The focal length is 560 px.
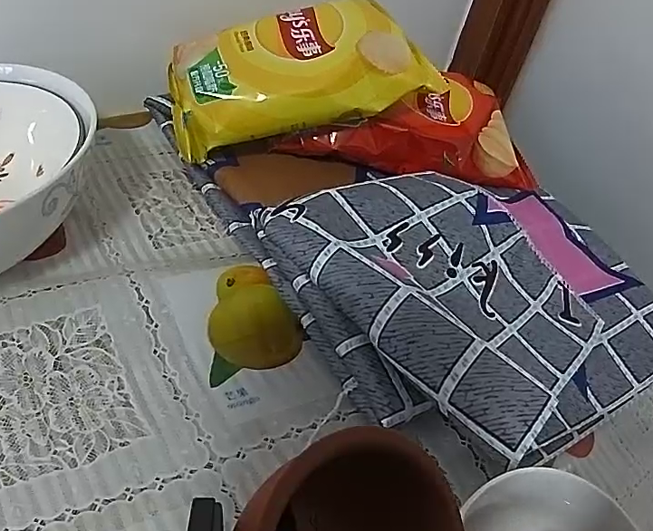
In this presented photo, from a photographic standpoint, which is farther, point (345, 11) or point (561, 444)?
point (345, 11)

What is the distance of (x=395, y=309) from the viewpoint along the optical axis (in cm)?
25.5

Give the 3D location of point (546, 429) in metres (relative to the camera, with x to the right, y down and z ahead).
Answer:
(0.120, 0.082, 0.273)

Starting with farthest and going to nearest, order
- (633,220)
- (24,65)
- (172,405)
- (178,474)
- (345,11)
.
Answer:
(633,220) > (345,11) > (24,65) > (172,405) > (178,474)

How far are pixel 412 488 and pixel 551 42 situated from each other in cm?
56.3

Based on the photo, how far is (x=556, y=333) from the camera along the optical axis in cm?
32.4

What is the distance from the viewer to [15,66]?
316 mm

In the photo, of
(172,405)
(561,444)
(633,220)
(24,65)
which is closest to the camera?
(172,405)

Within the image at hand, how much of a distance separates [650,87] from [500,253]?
0.965 ft

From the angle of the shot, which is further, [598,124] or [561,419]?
[598,124]

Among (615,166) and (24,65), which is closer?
(24,65)

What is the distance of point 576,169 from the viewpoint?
560 mm

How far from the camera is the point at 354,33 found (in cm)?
36.8

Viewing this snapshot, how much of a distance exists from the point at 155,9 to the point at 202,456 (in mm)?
334

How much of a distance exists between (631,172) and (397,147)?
0.275m

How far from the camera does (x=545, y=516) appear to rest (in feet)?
0.692

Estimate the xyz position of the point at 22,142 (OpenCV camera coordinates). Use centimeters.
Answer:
(-19.1, -8.8, 31.8)

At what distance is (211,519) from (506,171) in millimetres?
376

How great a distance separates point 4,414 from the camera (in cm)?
21.3

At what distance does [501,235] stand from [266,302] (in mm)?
163

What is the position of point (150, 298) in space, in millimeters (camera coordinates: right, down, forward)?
(-92, 16, 284)

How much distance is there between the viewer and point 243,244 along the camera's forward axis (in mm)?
332

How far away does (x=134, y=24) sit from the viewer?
38.4 centimetres
